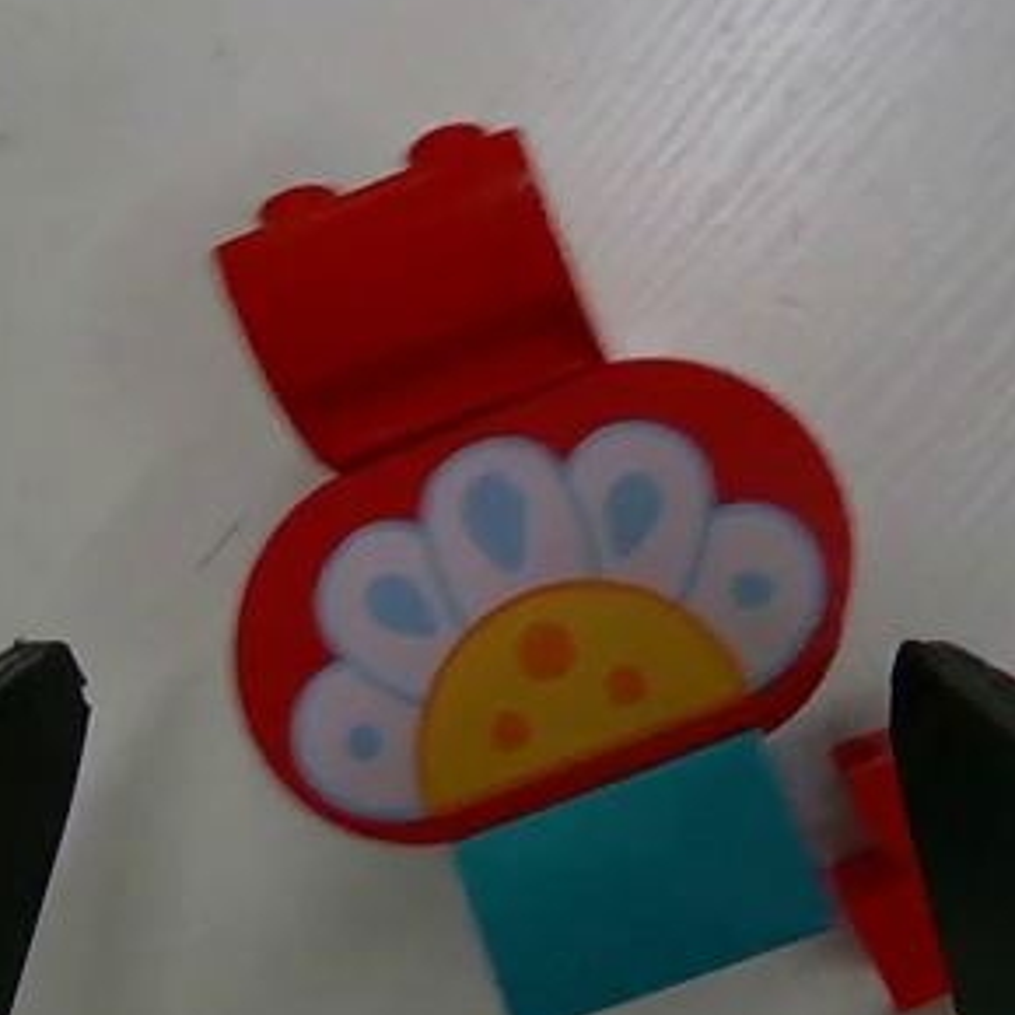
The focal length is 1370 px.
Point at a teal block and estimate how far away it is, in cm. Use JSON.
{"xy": [670, 873], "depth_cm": 12.5}
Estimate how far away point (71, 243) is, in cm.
19.1
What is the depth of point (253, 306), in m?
0.13
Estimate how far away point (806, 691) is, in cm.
12.9
